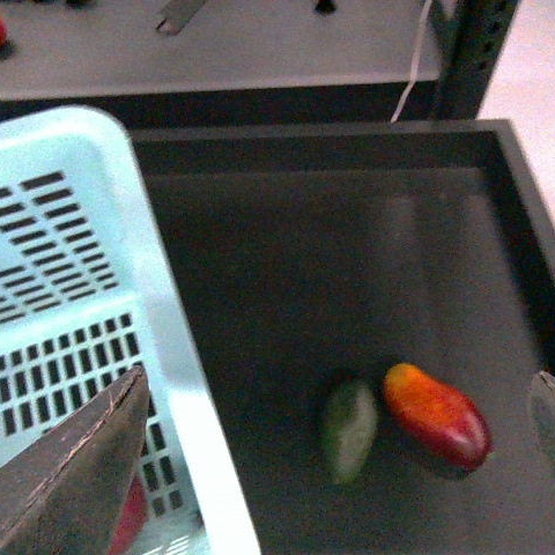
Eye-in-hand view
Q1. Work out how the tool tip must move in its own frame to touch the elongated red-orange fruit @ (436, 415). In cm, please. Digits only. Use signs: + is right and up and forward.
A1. [12.5, -26.9, 25.0]

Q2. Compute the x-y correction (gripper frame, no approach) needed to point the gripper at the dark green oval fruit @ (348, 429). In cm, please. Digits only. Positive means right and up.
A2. [3.9, -27.9]

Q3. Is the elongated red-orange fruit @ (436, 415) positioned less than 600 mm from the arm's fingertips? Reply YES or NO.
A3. YES

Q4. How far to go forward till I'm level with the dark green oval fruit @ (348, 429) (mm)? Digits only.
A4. 242

